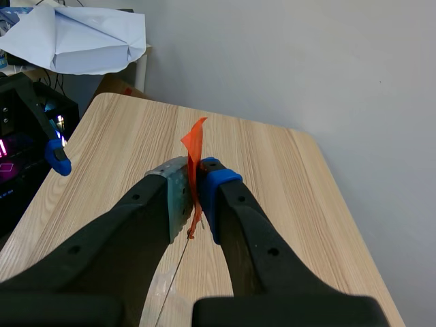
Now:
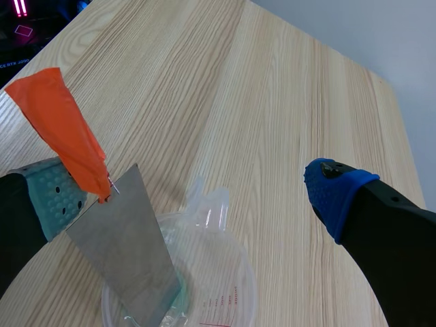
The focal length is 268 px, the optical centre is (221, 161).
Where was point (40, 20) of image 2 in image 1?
[19, 154]
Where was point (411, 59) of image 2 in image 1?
[314, 113]
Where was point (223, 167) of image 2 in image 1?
[182, 244]
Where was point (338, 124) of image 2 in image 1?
[269, 181]
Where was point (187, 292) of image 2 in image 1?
out of view
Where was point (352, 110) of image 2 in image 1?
[279, 165]
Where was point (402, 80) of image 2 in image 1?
[315, 129]
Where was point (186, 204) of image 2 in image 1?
[158, 281]
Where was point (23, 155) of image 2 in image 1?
hidden
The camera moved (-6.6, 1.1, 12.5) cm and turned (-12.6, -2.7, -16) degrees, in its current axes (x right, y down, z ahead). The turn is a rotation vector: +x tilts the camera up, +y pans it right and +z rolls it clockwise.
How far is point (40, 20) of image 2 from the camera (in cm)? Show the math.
In image 1: (19, 154)
Lens distortion: small
Without the rotation = (19, 154) rotated by (12.6, 2.7, 16) degrees = (46, 40)
Shift in y = 40 - 20 = 20 px
Pixels from centre = 40 - 161 = -121 px
Depth = (focal length * move down - pixels from centre * move ahead) / shift = (268 * 1.1 - (-121) * 12.5) / 20 = (294.8 - (-1512.5)) / 20 = 1807.3 / 20 = 90.4 cm
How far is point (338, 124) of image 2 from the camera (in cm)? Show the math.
In image 1: (269, 181)
Lens distortion: small
Without the rotation = (269, 181) rotated by (12.6, 2.7, 16) degrees = (283, 137)
Shift in x = 283 - 338 = -55 px
Pixels from centre = 283 - 221 = 62 px
Depth = (focal length * move right - pixels from centre * move ahead) / shift = (268 * (-6.6) - 62 * 12.5) / (-55) = (-1768.8 - 775) / (-55) = -2543.8 / (-55) = 46.3 cm
